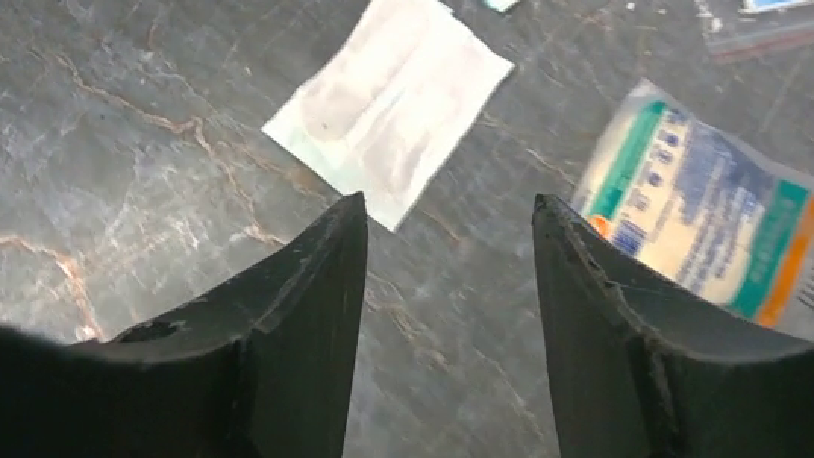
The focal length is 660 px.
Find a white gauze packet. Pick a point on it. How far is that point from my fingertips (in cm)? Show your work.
Where the fingertips would meet: pixel (449, 206), depth ~ 15.0 cm
White gauze packet: pixel (372, 123), depth ~ 25.8 cm
Ahead = object depth - fingertip depth = 25.8 - 15.0 = 10.8 cm
Right of the fingertips ~ -3.1 cm
Down from the fingertips ~ -2.0 cm
Straight-line distance = sqrt(ahead**2 + right**2 + down**2) = sqrt(10.8**2 + (-3.1)**2 + (-2.0)**2) = 11.4 cm
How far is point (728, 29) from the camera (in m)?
0.303
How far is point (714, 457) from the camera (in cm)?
5.3
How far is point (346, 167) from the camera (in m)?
0.250
